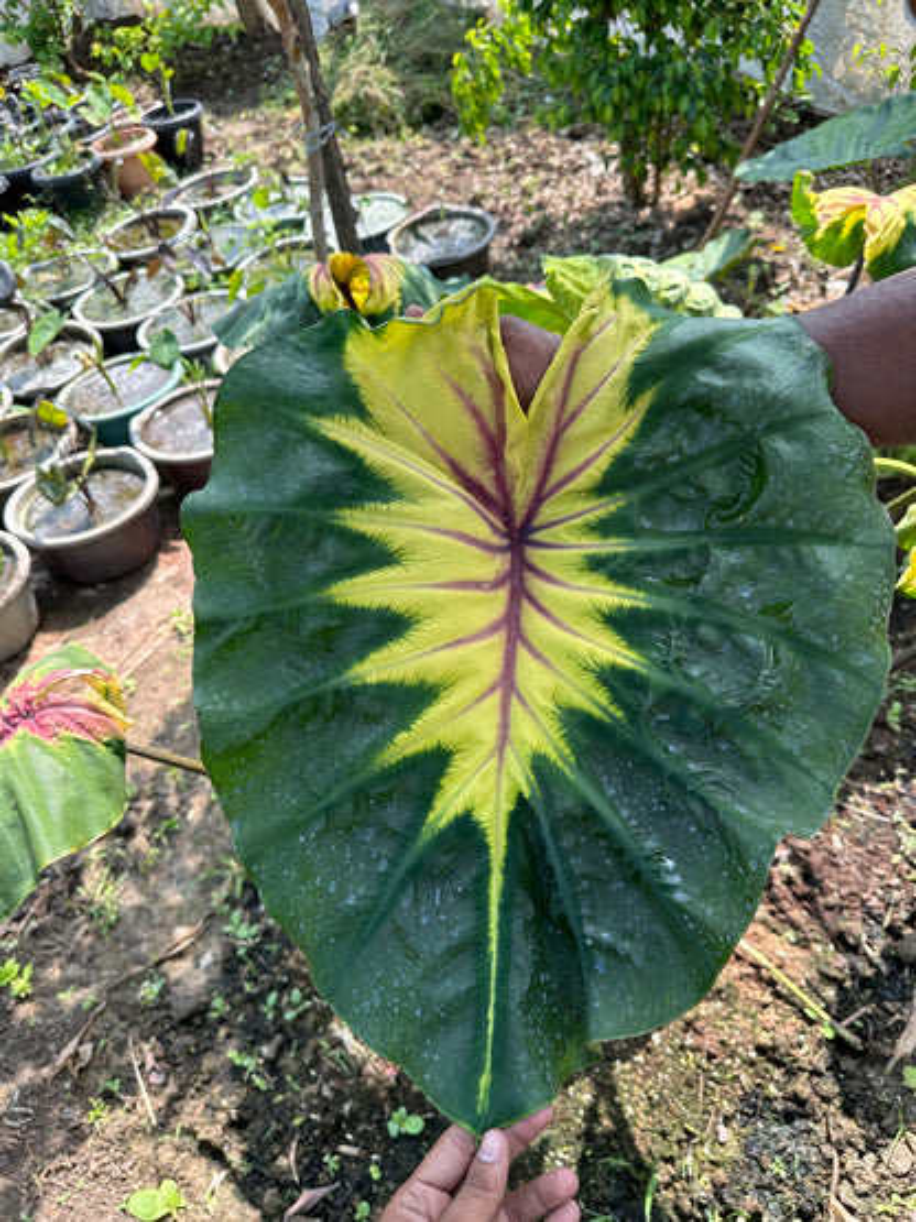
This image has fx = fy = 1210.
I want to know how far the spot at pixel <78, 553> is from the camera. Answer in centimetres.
190.5 centimetres

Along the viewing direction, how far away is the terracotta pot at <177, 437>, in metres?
2.132 metres

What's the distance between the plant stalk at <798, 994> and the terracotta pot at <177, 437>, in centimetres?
144.0 centimetres

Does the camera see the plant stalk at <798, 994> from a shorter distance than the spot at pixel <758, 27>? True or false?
true

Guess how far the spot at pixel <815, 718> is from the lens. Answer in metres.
0.710 metres

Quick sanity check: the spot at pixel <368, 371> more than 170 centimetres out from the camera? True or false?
false

